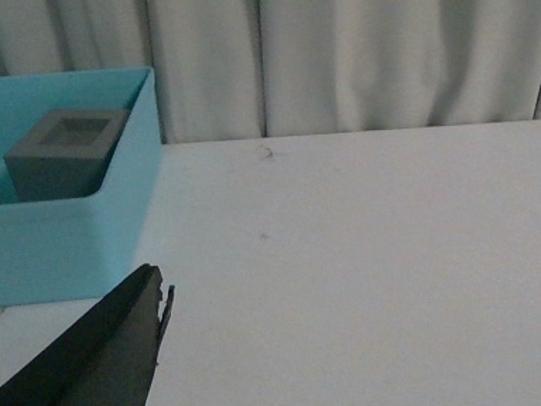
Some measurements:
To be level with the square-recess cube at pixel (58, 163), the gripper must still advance 32.8 centimetres.
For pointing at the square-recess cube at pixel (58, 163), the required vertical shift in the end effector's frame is down.
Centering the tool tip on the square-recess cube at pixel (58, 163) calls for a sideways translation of 23.3 centimetres to the left.
